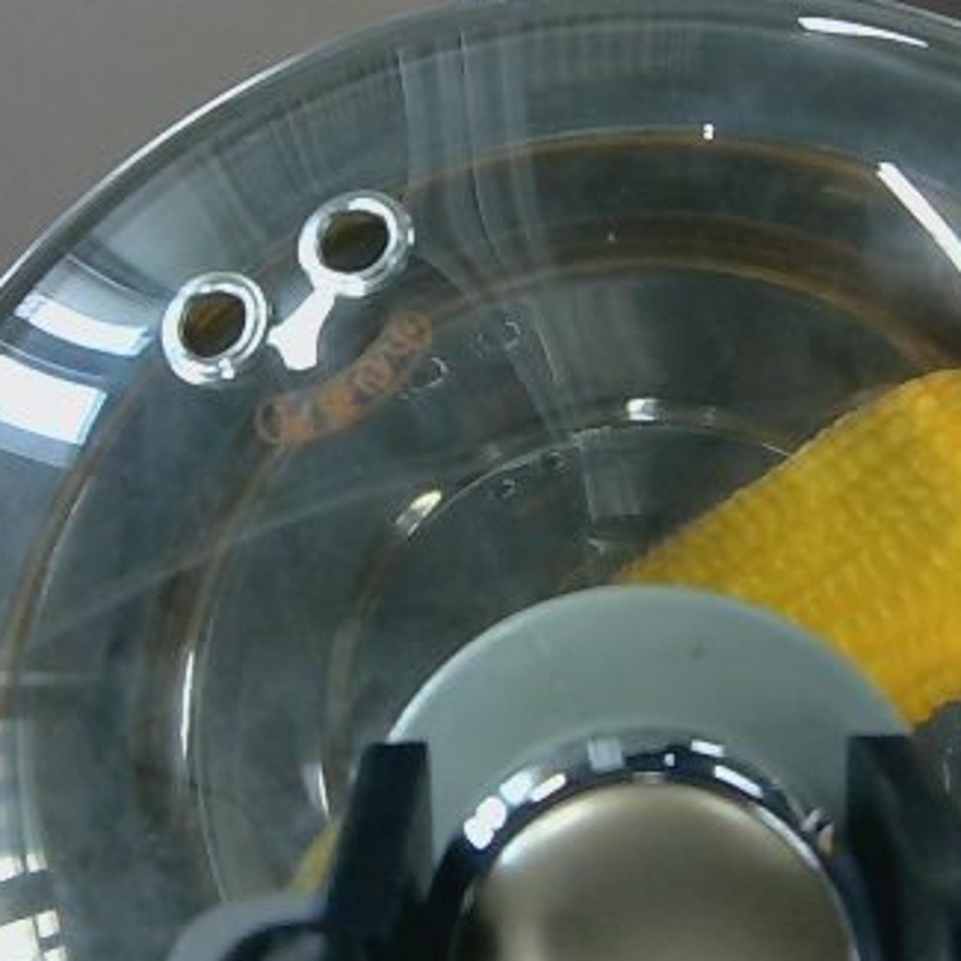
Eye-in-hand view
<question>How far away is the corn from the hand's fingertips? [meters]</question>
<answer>0.085 metres</answer>
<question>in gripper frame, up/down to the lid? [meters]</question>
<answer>up: 0.053 metres</answer>
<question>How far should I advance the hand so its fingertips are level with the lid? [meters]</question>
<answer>0.092 metres</answer>
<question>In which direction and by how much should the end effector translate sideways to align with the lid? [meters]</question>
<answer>left: 0.007 metres</answer>
